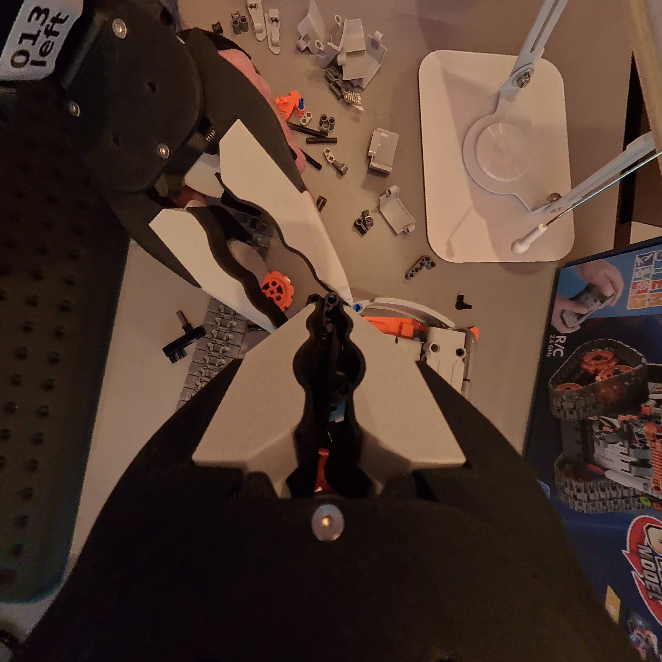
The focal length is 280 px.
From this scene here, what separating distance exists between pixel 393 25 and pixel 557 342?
0.37 metres

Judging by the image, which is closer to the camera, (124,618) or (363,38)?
(124,618)

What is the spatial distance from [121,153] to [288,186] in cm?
8.0

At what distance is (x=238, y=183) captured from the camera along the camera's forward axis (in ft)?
0.44

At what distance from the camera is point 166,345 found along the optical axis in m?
0.25

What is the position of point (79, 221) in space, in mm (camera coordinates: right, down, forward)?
(-209, -91, 231)

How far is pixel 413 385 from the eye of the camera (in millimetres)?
83

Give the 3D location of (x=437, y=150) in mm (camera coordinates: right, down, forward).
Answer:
(111, -189, 290)

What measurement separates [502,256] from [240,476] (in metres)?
0.33

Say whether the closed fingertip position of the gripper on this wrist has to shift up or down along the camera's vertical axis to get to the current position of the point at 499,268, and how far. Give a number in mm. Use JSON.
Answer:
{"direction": "up", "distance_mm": 52}

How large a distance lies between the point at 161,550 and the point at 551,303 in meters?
0.38

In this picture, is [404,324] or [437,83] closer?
[404,324]

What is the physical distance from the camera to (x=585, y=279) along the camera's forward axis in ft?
0.89

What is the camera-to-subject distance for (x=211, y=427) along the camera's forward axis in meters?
0.07

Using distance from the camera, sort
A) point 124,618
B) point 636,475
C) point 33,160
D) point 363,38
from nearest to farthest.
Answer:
point 124,618 < point 636,475 < point 33,160 < point 363,38

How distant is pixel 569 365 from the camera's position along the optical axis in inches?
10.41

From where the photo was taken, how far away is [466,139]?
290mm

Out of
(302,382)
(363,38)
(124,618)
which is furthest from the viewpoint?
(363,38)

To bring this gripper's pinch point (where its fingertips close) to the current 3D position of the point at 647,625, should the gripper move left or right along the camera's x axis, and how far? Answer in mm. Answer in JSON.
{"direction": "right", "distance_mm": 202}

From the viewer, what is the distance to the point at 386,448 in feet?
0.22

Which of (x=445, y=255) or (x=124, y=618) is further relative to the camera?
(x=445, y=255)

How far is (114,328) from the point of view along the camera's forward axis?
250mm

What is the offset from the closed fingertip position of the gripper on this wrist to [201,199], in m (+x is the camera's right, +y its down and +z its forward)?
(-0.079, -0.065, 0.016)

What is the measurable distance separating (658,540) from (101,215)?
1.556 ft

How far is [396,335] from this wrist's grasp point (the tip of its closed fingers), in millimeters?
51

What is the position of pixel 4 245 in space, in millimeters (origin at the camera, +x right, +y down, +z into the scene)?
(-263, -69, 223)

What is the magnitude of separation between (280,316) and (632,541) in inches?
11.31
